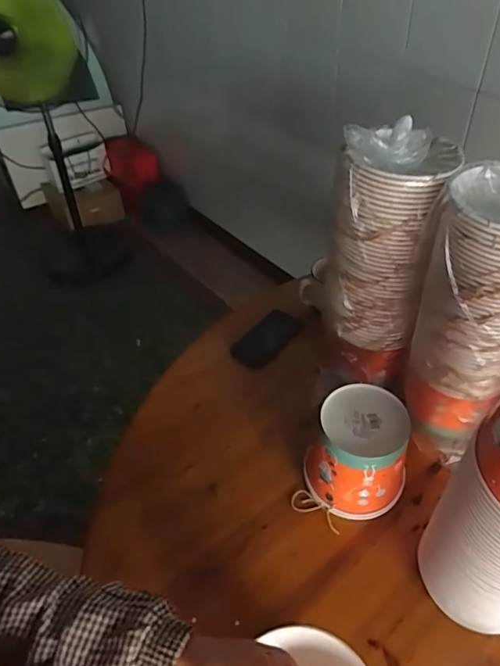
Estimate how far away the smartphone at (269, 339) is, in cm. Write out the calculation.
Edge pixels: (240, 363), (294, 316)
True size parallel to the image plane ≈ 15.0 cm
Size in pixels = √((294 - 240)² + (363 - 316)²) = 72 px
Focal length ≈ 480 px
Distance from the camera = focal length × true size / size in pixels = 480 × 15.0 / 72 = 100.0 cm
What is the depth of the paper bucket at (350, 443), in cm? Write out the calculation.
Edge pixels: (356, 383), (356, 520)
True size parallel to the image plane ≈ 21.0 cm
Size in pixels = 520 - 383 = 137 px
Distance from the camera = focal length × true size / size in pixels = 480 × 21.0 / 137 = 73.6 cm
